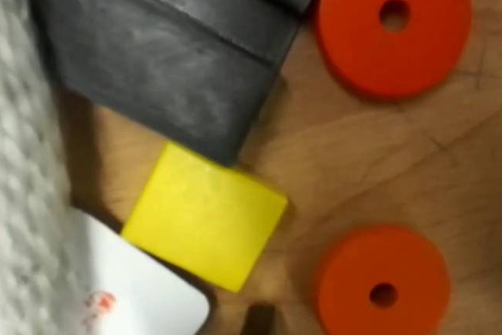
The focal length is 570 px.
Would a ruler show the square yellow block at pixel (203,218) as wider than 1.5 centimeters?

yes

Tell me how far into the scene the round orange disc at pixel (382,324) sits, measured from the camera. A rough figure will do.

15 centimeters

